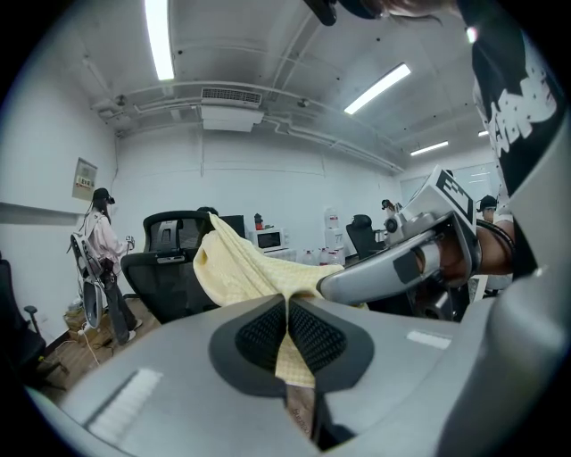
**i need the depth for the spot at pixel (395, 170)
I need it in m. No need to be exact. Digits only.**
4.1

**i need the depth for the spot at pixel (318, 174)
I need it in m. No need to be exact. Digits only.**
3.0

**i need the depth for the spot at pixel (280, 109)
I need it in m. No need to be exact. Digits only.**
2.0

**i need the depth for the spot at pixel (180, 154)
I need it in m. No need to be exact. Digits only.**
1.9

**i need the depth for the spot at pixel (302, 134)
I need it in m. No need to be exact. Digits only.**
2.4

